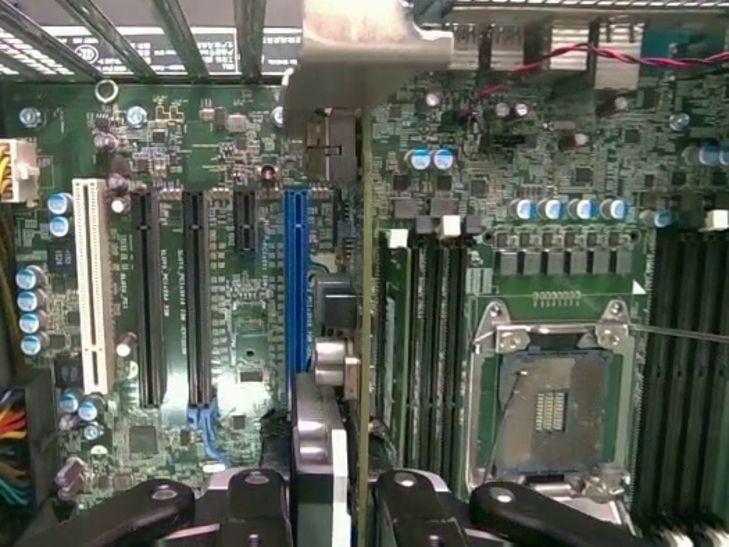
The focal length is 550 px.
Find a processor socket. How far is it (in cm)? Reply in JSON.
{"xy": [547, 404], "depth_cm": 24.6}
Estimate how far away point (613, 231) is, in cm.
23.7
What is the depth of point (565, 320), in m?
0.242
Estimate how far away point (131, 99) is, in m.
0.218
